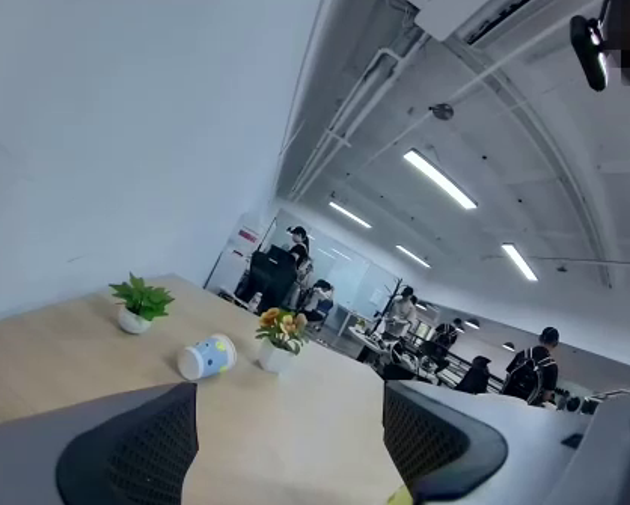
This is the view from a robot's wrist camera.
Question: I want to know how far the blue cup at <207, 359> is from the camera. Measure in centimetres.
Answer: The camera is 31.3 centimetres from the blue cup at <207, 359>.

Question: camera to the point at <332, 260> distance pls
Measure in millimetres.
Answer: Maybe 5567 millimetres.

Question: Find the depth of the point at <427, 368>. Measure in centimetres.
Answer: Maybe 179.9 centimetres.

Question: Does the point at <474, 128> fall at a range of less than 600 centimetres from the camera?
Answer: yes

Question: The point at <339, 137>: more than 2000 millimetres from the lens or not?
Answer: yes

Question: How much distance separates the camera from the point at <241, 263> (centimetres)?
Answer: Estimated at 226.7 centimetres.

